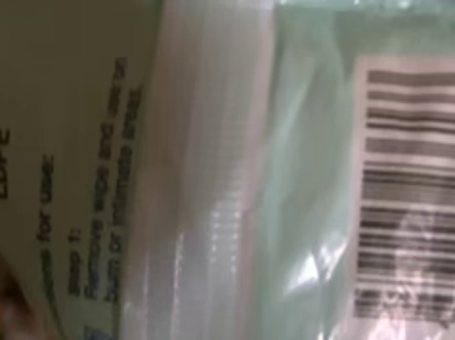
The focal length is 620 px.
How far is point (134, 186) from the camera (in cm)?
6.9
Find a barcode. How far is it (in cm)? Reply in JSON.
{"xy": [442, 104], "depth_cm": 7.0}
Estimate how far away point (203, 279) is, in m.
0.067
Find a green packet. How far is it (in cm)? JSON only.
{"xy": [278, 96], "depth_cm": 7.0}
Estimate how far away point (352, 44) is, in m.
0.073
